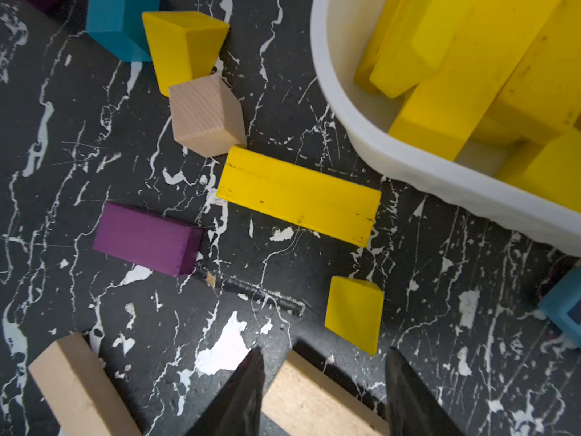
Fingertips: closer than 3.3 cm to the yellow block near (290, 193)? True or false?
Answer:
false
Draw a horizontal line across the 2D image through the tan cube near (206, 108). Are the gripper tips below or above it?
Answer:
In the 2D image, the gripper tips are below the tan cube near (206, 108).
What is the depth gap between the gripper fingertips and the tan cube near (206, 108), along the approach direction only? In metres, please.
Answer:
About 0.076 m along the axis.
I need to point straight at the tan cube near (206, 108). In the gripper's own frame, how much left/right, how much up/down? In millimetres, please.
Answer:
It's 63 mm left and 80 mm up in the gripper's frame.
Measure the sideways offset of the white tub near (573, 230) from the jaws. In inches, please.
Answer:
Should be 2.9 in right.
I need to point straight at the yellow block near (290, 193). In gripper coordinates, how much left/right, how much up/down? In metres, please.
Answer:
Go 0.020 m left and 0.040 m up.
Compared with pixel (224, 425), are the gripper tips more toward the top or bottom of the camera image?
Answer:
The gripper tips are closer to the top edge than pixel (224, 425).
